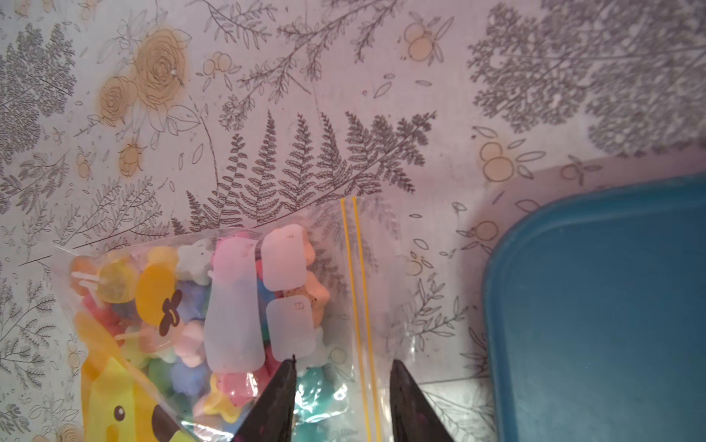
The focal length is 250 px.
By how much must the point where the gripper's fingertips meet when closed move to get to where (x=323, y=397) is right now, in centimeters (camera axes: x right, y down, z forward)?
(-1.0, 2.5, 2.3)

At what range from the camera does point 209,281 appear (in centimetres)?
12.8

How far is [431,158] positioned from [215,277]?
0.111m

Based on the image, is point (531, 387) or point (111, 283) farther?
point (111, 283)

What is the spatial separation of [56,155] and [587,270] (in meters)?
0.305

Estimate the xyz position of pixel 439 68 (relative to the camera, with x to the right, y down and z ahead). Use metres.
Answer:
(0.040, -0.062, 0.103)

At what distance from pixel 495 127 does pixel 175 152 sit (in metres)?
0.164

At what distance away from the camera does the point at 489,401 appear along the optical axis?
10.1cm

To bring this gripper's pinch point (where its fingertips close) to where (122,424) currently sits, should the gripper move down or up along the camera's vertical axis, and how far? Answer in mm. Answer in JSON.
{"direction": "down", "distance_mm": 51}

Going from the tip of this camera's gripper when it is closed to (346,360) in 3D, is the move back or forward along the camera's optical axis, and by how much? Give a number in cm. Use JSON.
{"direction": "forward", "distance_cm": 2.3}

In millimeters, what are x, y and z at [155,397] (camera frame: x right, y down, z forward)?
(-103, 86, 135)

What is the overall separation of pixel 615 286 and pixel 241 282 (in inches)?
5.71

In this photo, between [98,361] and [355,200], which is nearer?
[355,200]

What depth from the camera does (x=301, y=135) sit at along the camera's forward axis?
0.121m

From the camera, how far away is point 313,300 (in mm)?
112

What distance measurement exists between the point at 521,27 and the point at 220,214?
0.513ft

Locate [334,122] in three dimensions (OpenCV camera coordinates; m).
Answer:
(-0.005, -0.047, 0.116)

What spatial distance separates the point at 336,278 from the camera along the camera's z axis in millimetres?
118

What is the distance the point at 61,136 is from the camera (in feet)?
0.553

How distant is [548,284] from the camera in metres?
0.093

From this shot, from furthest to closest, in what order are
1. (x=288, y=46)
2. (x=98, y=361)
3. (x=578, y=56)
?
1. (x=98, y=361)
2. (x=288, y=46)
3. (x=578, y=56)

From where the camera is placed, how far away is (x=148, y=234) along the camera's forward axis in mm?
151

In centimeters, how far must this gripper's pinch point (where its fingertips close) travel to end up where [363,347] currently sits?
2.2

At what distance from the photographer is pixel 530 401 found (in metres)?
0.094

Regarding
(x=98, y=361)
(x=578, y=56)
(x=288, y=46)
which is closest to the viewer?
(x=578, y=56)

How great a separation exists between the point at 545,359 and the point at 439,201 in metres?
0.068

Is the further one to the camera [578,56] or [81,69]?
[81,69]
